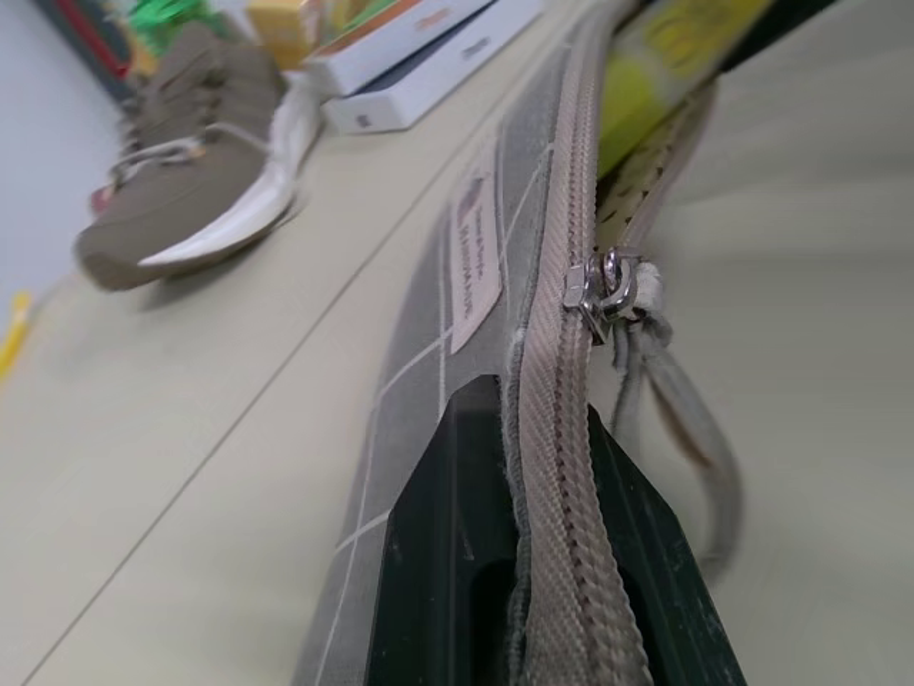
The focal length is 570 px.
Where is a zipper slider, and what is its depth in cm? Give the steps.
Pixel: (601, 286)
Edge pixels: (598, 343), (602, 255)
Apparent size = sqrt((602 - 598)^2 + (343 - 255)^2) = 88 px
True size ≈ 1.3 cm
Depth = focal length * true size / apparent size = 570 * 1.3 / 88 = 8.4 cm
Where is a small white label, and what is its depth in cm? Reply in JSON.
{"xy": [474, 270], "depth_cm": 12.1}
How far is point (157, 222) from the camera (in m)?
0.314
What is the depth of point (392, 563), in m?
0.065
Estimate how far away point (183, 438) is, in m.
0.234
